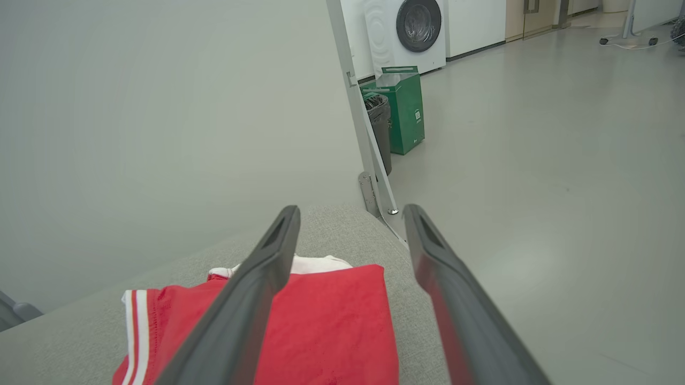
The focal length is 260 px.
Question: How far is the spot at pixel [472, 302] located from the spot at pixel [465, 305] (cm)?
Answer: Around 0.2 cm

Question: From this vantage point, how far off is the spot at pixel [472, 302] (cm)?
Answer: Around 6.5 cm

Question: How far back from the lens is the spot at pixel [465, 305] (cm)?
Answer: Around 6.5 cm

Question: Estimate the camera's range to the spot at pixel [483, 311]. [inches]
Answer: Around 2.5 in

